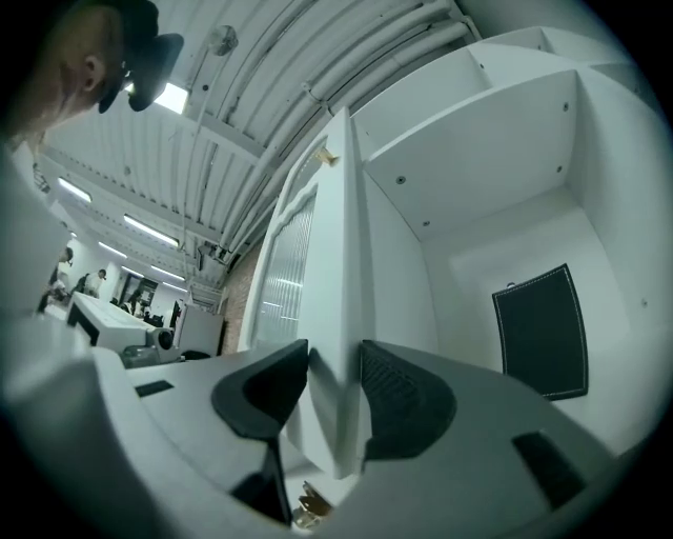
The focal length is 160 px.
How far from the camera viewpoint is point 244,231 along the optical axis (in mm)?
1762

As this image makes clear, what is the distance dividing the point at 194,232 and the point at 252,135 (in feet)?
6.677

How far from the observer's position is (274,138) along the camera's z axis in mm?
868

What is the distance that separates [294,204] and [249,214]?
5.244 feet

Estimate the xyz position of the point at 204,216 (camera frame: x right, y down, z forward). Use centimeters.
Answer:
(-212.0, -79.7, 206.4)

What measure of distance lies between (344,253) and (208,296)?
10.947ft

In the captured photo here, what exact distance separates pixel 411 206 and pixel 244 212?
1871 millimetres

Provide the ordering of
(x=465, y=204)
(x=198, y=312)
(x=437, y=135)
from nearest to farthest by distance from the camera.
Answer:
(x=437, y=135) < (x=465, y=204) < (x=198, y=312)

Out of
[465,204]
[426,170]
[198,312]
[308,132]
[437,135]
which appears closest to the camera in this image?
[437,135]

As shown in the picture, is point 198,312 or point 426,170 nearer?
point 426,170

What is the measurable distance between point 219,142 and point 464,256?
1753mm

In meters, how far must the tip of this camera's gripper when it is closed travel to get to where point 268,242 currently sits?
0.255

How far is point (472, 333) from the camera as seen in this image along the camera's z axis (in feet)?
0.693

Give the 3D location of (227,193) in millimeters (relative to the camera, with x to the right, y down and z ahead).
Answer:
(-1392, -933, 1701)

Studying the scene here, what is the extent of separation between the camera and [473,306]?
0.739 feet

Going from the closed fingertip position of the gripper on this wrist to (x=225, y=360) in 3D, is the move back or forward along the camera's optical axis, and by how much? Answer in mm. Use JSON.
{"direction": "back", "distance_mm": 51}

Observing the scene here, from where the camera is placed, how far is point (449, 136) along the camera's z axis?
144 millimetres

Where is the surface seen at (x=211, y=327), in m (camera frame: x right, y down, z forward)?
(-1.551, 0.775, 1.609)

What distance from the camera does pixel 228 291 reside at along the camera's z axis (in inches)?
94.41

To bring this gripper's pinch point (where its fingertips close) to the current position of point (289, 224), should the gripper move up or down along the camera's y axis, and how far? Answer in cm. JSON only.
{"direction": "up", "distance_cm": 12.7}

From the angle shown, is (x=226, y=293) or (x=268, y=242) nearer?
(x=268, y=242)

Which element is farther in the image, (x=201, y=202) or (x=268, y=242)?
(x=201, y=202)

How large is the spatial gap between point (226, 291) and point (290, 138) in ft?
8.152

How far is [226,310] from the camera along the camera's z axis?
2.111 m

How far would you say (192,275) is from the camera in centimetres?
382.8

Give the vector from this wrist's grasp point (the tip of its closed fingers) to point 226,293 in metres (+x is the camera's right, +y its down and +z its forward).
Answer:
(-1.842, 0.408, 2.243)

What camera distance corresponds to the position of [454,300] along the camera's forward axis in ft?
0.832
